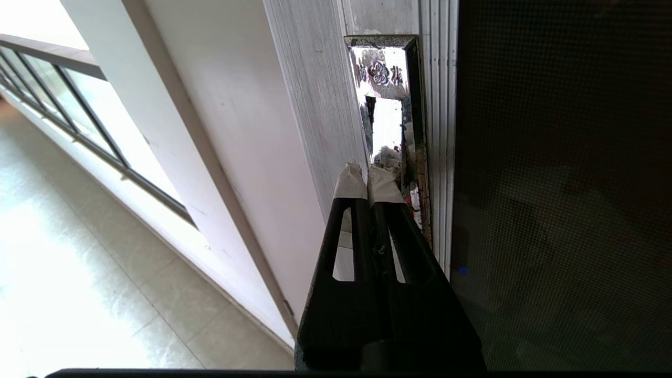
Where along the depth axis is the tiled floor located at <79, 262>, counting from the camera? Approximately 2.19 meters
Kindly provide the distance between the spot at pixel <67, 167> and the tiled floor located at <79, 262>. Approximately 1.27 meters
Give me the depth of the spot at pixel <130, 240>. Approximately 2.24 meters
Need depth of the spot at pixel <237, 319> from the camera. Approximately 1.73 meters
what depth is the spot at pixel <67, 167> at Approximately 2.98 meters
Range to the spot at pixel <174, 279>? Approximately 1.98 meters
